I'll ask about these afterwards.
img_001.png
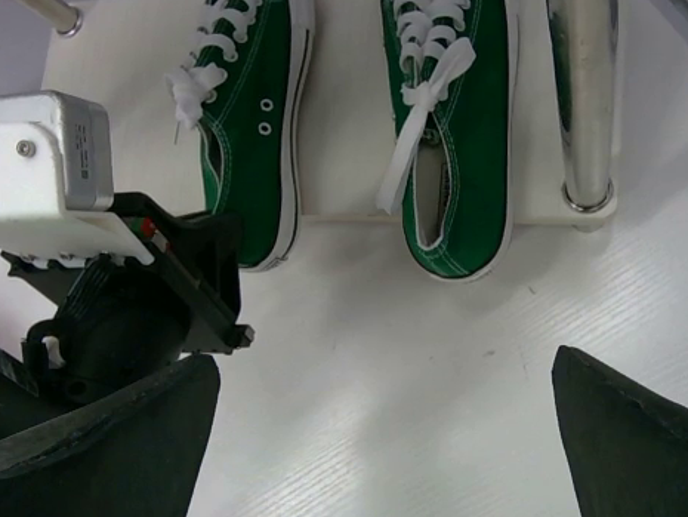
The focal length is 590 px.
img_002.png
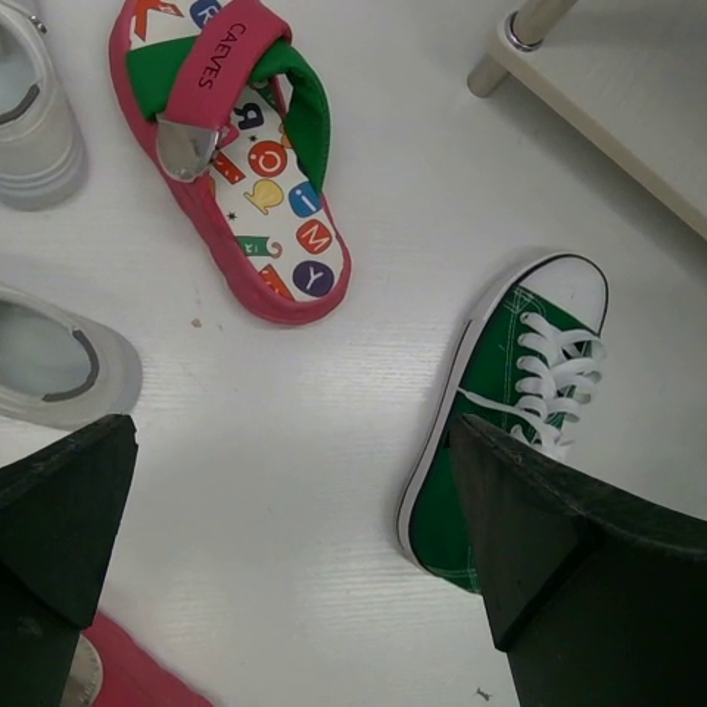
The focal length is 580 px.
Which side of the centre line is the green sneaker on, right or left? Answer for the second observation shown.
right
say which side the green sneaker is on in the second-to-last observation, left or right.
left
